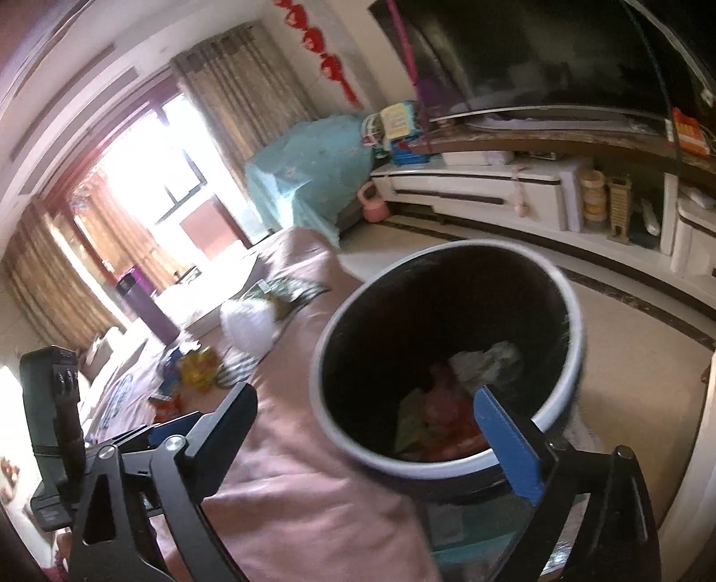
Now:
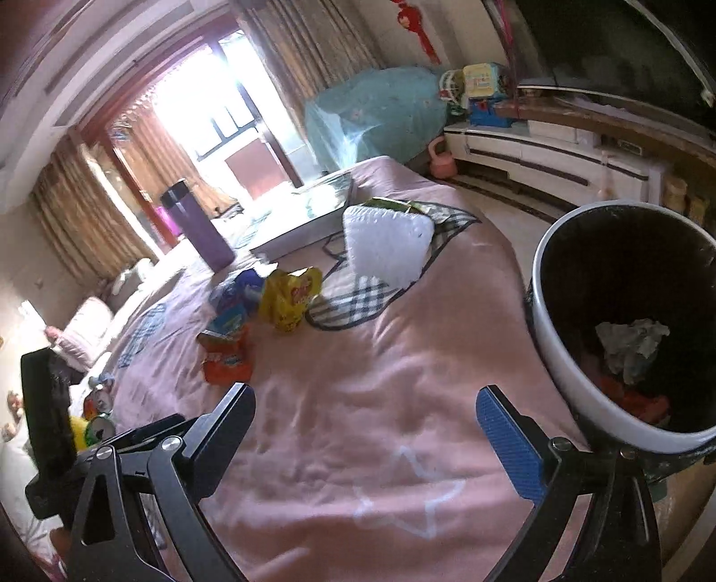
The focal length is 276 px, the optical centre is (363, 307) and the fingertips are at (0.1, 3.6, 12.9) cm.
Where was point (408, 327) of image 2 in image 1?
[262, 383]
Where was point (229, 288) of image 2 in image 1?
[167, 363]
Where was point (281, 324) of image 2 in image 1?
[198, 387]
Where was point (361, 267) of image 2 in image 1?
[236, 345]
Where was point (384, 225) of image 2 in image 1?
[241, 316]
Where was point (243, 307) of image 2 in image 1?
[176, 376]
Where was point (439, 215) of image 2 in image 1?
[299, 291]
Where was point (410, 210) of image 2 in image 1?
[266, 296]
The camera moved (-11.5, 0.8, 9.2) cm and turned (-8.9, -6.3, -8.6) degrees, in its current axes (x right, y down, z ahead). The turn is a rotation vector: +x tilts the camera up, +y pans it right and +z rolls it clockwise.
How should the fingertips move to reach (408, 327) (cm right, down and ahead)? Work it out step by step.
Match in image 1: (262, 383)
Lens distortion: too large to triangulate
Estimated depth ≈ 19.6 cm
Right of the camera = (x − centre x) × depth / focal length = (408 − 363) × 19.6 / 276 = 3.2 cm
Down from the camera = (y − centre y) × depth / focal length = (327 − 307) × 19.6 / 276 = 1.4 cm
From the fingertips = (right, down, depth) − fingertips = (3.2, 1.4, 19.6) − (0.1, 3.6, 12.9) = (3.1, -2.2, 6.7) cm
Would the fingertips close on that exact spot? no
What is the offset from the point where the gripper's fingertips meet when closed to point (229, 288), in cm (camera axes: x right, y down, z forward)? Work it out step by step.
Match in image 1: (167, 363)
Lens distortion: too large to triangulate
Estimated depth ≈ 28.2 cm
Right of the camera ≈ -14.9 cm
Down from the camera ≈ -2.1 cm
From the fingertips = (right, down, depth) − fingertips = (-14.9, -2.1, 28.2) − (0.1, 3.6, 12.9) = (-15.0, -5.7, 15.3) cm
Would the fingertips close on that exact spot? no
